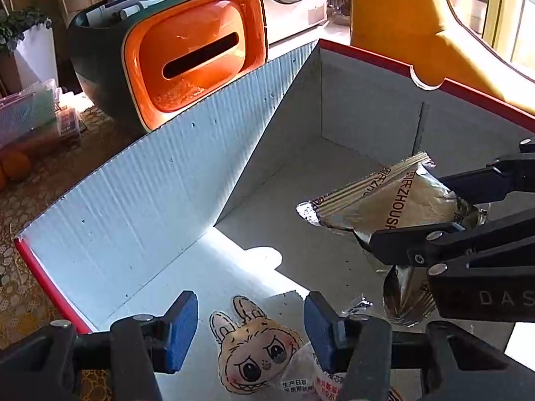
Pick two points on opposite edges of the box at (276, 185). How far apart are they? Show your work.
Actual size ~ 17.9 cm
Endpoints: (205, 99), (375, 303)
Size in pixels = sqrt((375 - 205)**2 + (303 - 99)**2) = 266 px
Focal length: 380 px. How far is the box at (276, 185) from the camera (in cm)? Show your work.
Distance = focal length * actual size / size in pixels = 380 * 17.9 / 266 = 25.6 cm
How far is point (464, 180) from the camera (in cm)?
16.7
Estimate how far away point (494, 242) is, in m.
0.108
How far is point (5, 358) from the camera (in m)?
0.069
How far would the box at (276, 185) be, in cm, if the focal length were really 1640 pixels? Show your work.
Distance = focal length * actual size / size in pixels = 1640 * 17.9 / 266 = 110.4 cm
